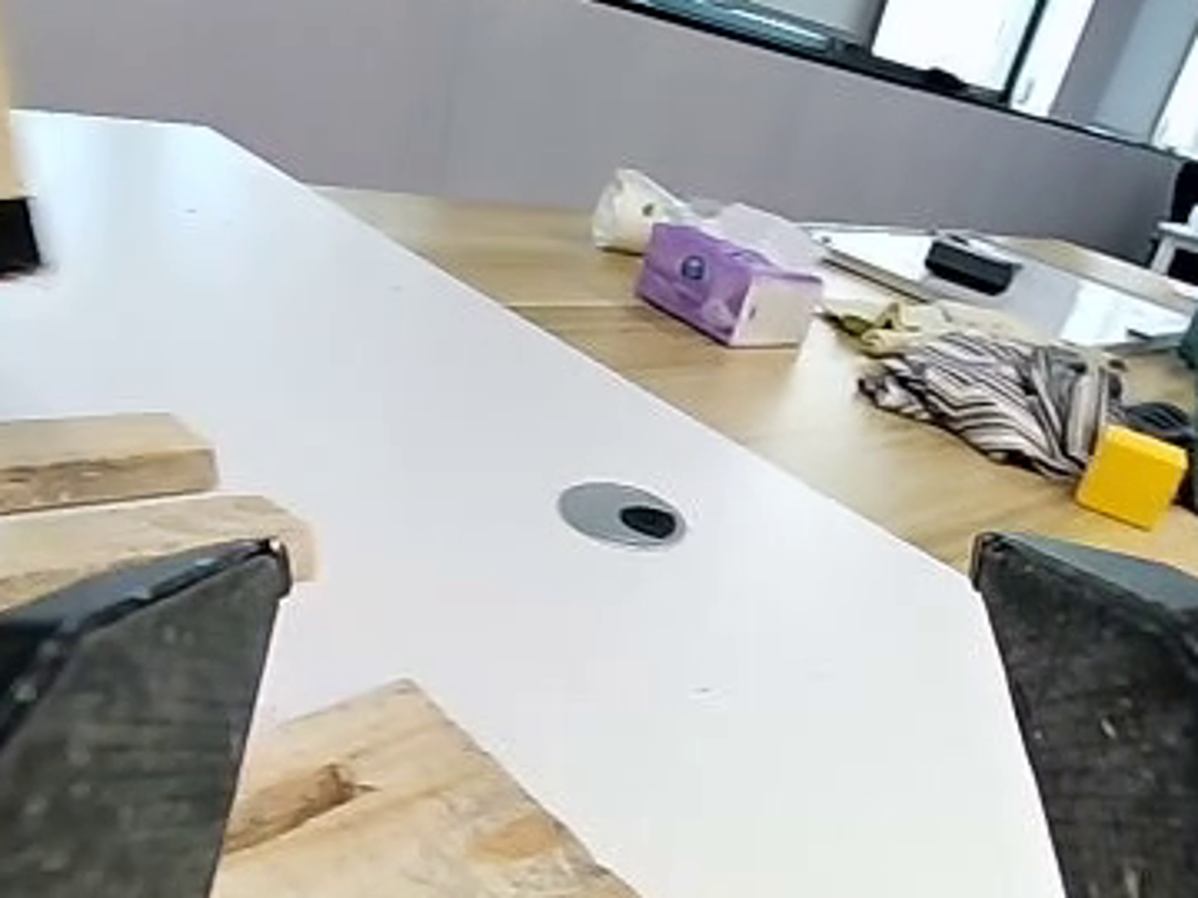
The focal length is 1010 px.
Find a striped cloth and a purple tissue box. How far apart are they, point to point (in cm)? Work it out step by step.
Striped cloth: at (1019, 400), depth ~ 73.2 cm
Purple tissue box: at (717, 284), depth ~ 82.0 cm
Offset in the image plane ~ 23.6 cm
Depth offset = 82.0 - 73.2 = 8.8 cm
Total distance = sqrt(offset in the image plane**2 + depth offset**2) = sqrt(23.6**2 + 8.8**2) = 25.2 cm
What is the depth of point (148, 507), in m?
0.369
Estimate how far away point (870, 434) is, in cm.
71.0
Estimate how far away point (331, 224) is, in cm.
82.3
